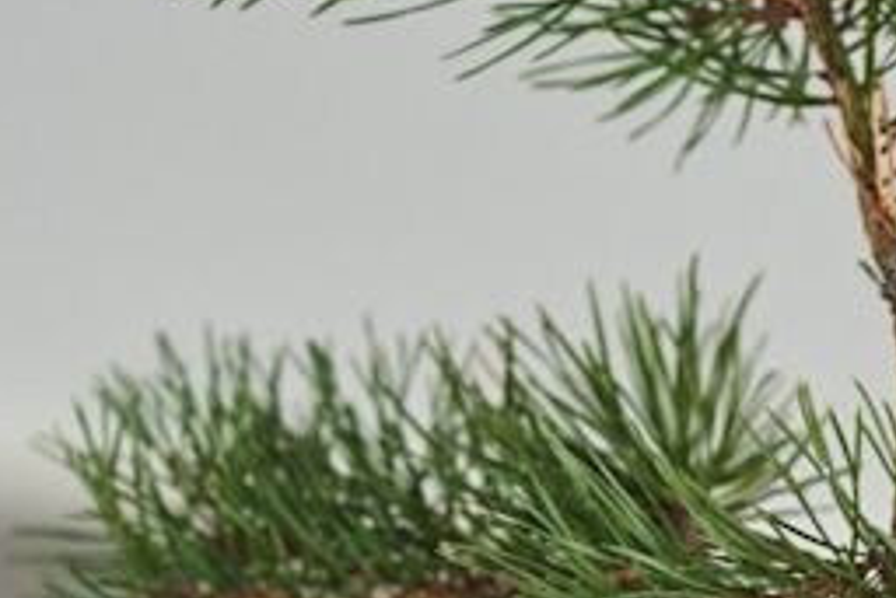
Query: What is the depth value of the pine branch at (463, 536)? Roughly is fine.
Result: Around 40 in.
